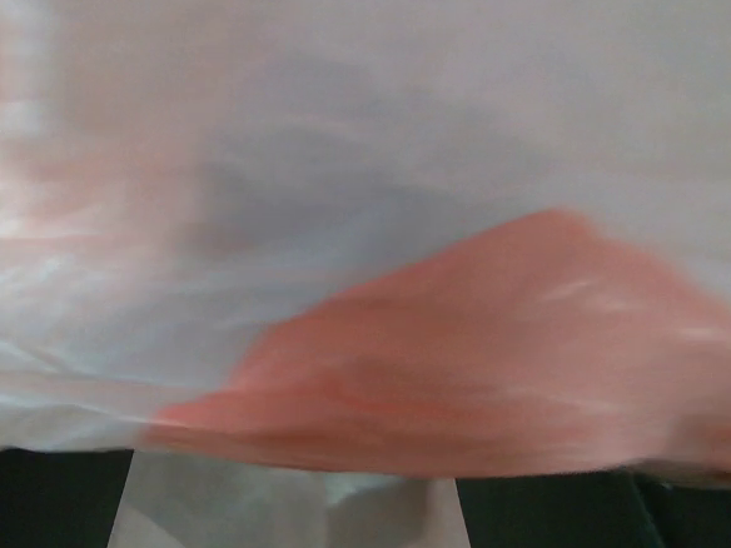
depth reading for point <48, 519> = 0.087 metres
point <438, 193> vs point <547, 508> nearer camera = Point <547, 508>
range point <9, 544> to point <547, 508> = 0.081 metres
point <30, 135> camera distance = 0.150 metres
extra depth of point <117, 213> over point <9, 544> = 0.073 metres
